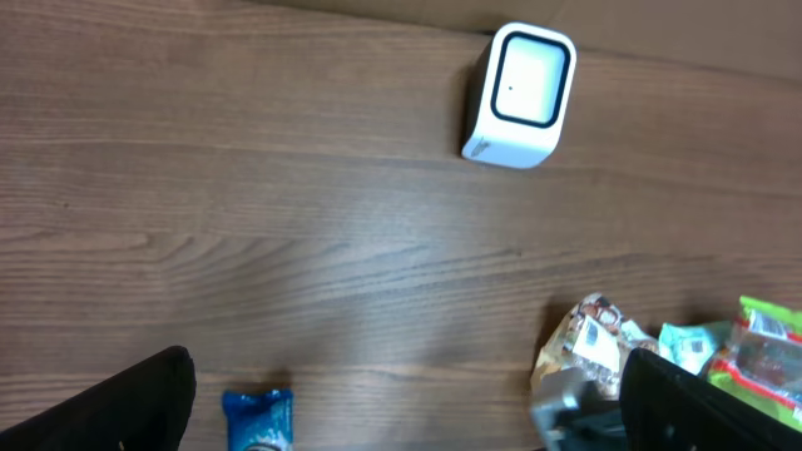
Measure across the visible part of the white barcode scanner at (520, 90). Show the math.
True span: about 14.0 cm
Edges: (505, 166), (533, 25)
Span in pixels = sqrt((533 - 505)^2 + (166 - 25)^2) = 144 px
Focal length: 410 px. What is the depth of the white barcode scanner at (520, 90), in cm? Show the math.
Distance = focal length * true span / span in pixels = 410 * 14.0 / 144 = 39.9 cm
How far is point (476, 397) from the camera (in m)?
0.41
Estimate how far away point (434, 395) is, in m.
0.40
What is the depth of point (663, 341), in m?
0.44
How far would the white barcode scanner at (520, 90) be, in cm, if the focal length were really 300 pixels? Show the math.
Distance = focal length * true span / span in pixels = 300 * 14.0 / 144 = 29.2 cm
